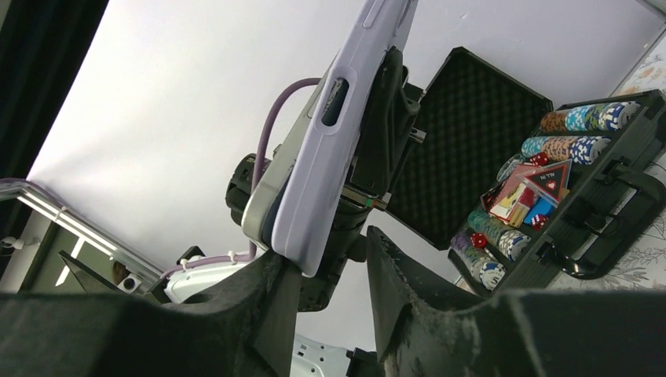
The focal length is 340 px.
Looking at this photo, what's the depth of the spot at [38, 138]?
Answer:
Roughly 2067 mm from the viewpoint.
Estimate depth: the spot at [527, 33].
Answer:
The camera is 633 mm from the spot at [527, 33].
Give an estimate of the distance between the spot at [328, 269] and the spot at [6, 184].
Answer:
856 mm or so.
Compute the norm of the vector from the spot at [20, 274] to the spot at [527, 33].
Answer:
Straight line: 3474 mm.
Depth difference? the spot at [20, 274] vs. the spot at [328, 269].
Answer:
It's 2240 mm farther away.
